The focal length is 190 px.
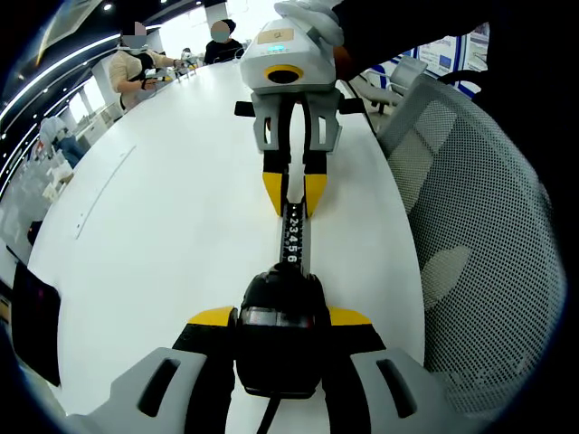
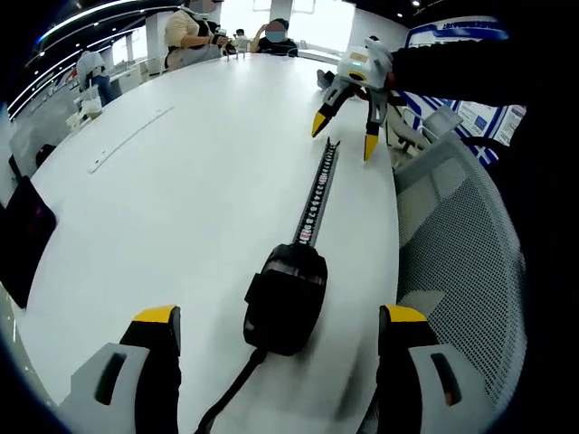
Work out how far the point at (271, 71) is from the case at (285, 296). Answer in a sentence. I'd say 992 millimetres.
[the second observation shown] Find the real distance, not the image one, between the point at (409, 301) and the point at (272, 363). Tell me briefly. Looks like 193 millimetres.
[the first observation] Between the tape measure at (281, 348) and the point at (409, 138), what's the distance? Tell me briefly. About 320 millimetres, straight-line.
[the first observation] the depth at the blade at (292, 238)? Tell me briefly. Roughly 193 millimetres from the viewpoint.
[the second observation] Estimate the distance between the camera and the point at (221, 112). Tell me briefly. 403 millimetres or so.
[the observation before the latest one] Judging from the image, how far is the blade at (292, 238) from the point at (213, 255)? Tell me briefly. Looks like 86 millimetres.
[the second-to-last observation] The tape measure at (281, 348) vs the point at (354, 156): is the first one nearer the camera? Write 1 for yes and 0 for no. 1
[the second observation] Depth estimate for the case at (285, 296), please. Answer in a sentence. Its depth is about 101 millimetres.
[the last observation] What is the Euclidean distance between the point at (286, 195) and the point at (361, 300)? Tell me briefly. Around 170 millimetres.
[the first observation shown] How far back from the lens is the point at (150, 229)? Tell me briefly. 220 millimetres, roughly.
